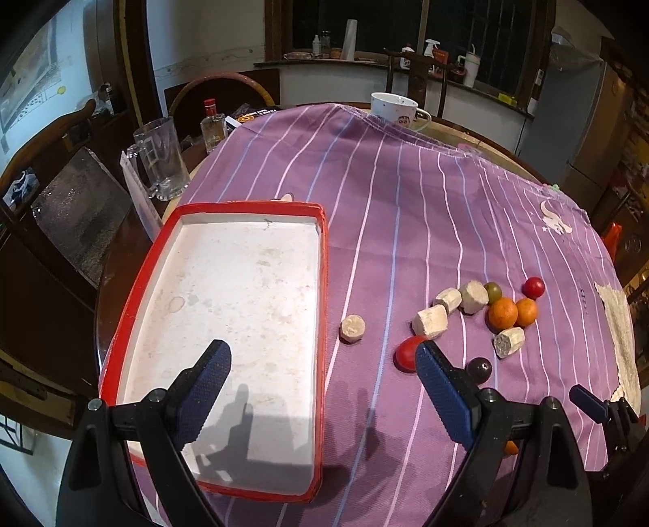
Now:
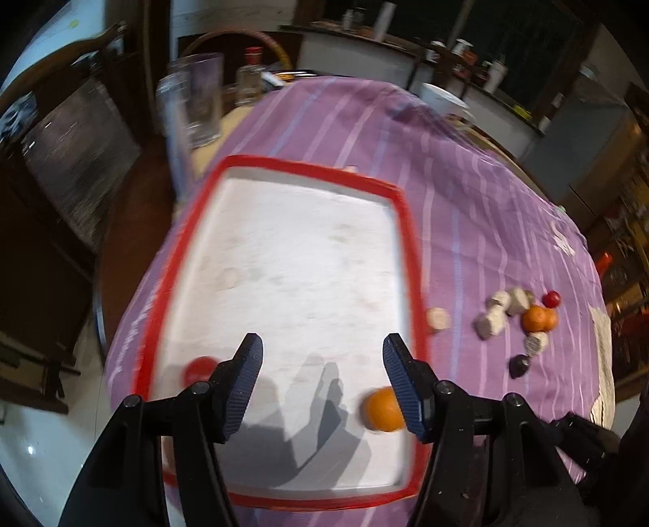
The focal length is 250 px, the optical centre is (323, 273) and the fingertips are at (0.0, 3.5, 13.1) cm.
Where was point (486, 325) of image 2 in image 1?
[420, 328]
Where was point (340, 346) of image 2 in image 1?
[250, 355]
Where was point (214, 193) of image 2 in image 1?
[170, 239]
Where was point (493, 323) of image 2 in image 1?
[425, 326]
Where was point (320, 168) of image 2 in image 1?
[251, 203]
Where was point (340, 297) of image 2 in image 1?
[256, 313]
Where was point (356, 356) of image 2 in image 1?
[264, 364]
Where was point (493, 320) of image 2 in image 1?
[426, 322]
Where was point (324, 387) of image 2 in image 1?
[233, 392]
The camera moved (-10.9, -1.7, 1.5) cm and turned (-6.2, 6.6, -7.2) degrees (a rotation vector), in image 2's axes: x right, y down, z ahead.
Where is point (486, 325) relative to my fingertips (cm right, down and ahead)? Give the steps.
In image 1: (420, 328)
Lens distortion: too large to triangulate
Estimated depth ≈ 21.3 cm
Right of the camera ≈ 16.7 cm
Down from the camera ≈ 5.4 cm
From the fingertips = (right, down, depth) − fingertips = (16.7, 5.4, 21.3) − (0.0, 3.5, 13.1) = (16.7, 1.9, 8.2) cm
Between the fingers? no
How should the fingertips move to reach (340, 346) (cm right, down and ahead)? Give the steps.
In image 1: (250, 355)
Lens distortion: small
Corrected for the turn = (250, 355) rotated by (6.2, -6.6, 7.2) degrees = (212, 317)
Disparity in x = 212 − 340 = -128 px
Pixels from centre = 212 − 323 = -111 px
Depth = (focal length × move right − pixels from centre × move ahead) ÷ disparity = (250 × (-10.9) − (-111) × 1.5) ÷ (-128) = (-2725 − (-166.5)) ÷ (-128) = -2558.5 ÷ (-128) = 20.0 cm
Right of the camera ≈ 1.4 cm
Down from the camera ≈ 6.1 cm
From the fingertips = (right, down, depth) − fingertips = (1.4, 6.1, 20.0) − (0.0, 3.5, 13.1) = (1.4, 2.6, 6.9) cm
Between the fingers? no
